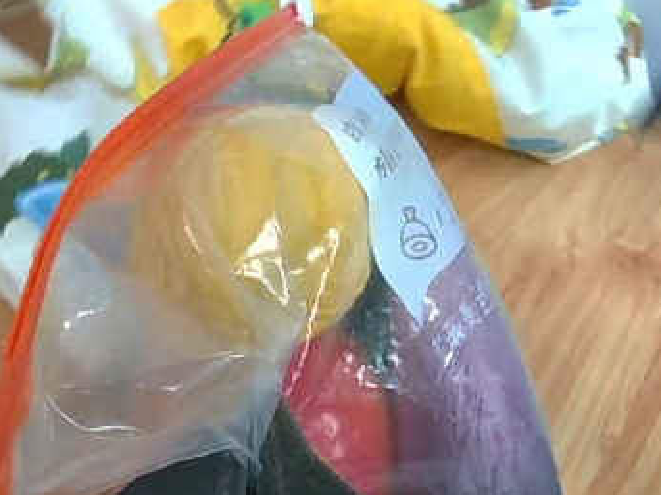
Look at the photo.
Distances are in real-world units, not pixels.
(1) Q: distance between the point at (x=450, y=317) and the point at (x=615, y=108)? Reply in plain English.
Solution: Straight-line distance, the point at (x=450, y=317) to the point at (x=615, y=108): 0.319 m.
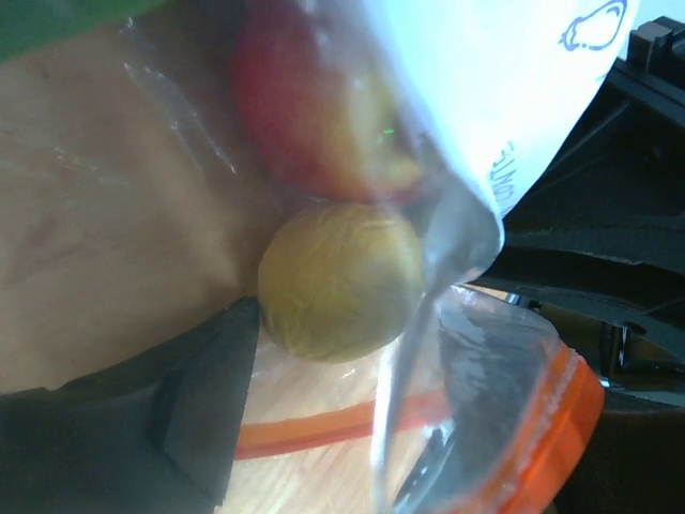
(2) Q: distance between the point at (x=130, y=420) and the point at (x=350, y=378)? Reply in plain English.
Solution: Straight-line distance, the point at (x=130, y=420) to the point at (x=350, y=378): 0.144 m.
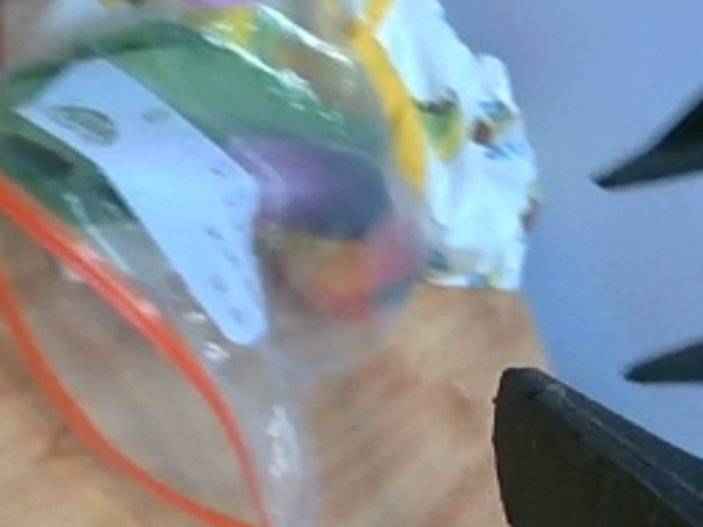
(3) Q: distance between the point at (x=490, y=396) and the point at (x=262, y=248)? Reply in plain English.
Solution: Straight-line distance, the point at (x=490, y=396) to the point at (x=262, y=248): 0.359 m.
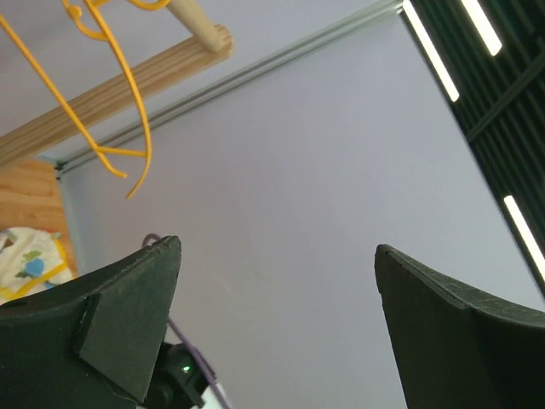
(4) Q: distance between the point at (x=398, y=152) and the point at (x=419, y=219)? Reply in plain English.
Solution: Straight-line distance, the point at (x=398, y=152) to the point at (x=419, y=219): 0.152 m.
